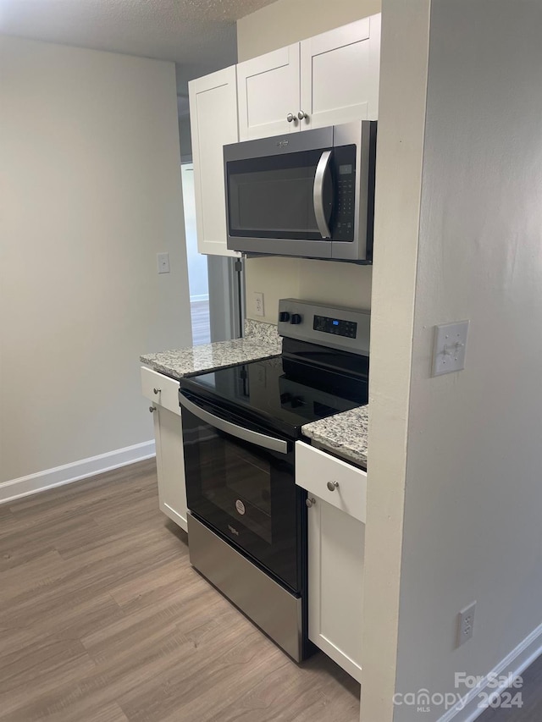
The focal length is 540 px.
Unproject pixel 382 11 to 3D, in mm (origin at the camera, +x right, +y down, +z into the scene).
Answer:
(225, -707, 1087)

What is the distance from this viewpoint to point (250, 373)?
2195 mm

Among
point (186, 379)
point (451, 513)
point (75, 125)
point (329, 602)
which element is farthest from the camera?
point (75, 125)

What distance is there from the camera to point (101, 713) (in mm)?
1728

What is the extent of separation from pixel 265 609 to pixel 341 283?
4.31 feet

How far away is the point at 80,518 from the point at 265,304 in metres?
1.51

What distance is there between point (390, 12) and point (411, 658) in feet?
5.00

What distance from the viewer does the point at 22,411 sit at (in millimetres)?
3014

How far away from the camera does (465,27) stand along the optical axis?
1.08 metres

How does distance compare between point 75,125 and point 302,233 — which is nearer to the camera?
point 302,233

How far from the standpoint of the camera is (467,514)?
1.46 metres

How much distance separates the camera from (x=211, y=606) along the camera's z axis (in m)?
2.19

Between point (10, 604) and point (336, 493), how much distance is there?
5.20 ft

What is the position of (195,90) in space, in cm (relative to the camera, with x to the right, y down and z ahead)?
(-33, -120, 238)

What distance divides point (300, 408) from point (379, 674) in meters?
0.79

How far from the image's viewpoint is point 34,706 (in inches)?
69.4

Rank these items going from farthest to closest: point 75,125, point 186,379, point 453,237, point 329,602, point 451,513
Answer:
point 75,125
point 186,379
point 329,602
point 451,513
point 453,237

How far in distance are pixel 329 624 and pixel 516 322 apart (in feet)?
3.63

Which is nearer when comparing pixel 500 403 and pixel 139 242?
pixel 500 403

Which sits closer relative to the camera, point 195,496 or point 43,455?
point 195,496

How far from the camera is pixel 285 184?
1.89 meters

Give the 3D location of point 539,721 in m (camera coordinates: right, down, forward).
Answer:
(0.83, 1.11, 1.66)

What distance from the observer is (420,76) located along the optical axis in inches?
41.4
